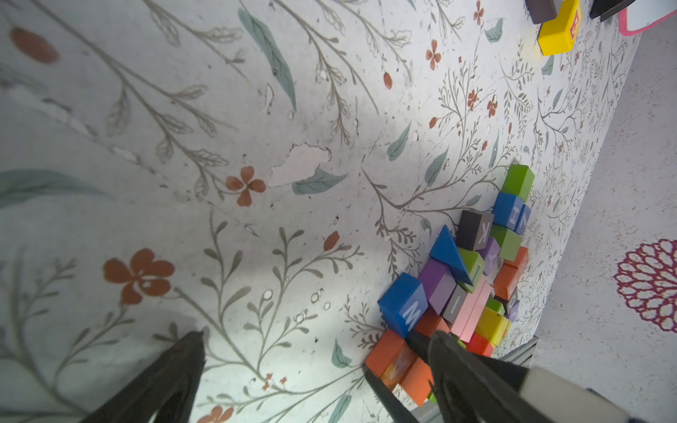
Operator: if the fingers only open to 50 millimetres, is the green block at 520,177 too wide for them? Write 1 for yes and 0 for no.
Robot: 0
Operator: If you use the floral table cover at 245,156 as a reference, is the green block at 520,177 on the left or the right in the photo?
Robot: right
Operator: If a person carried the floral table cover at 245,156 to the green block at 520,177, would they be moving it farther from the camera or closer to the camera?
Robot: farther
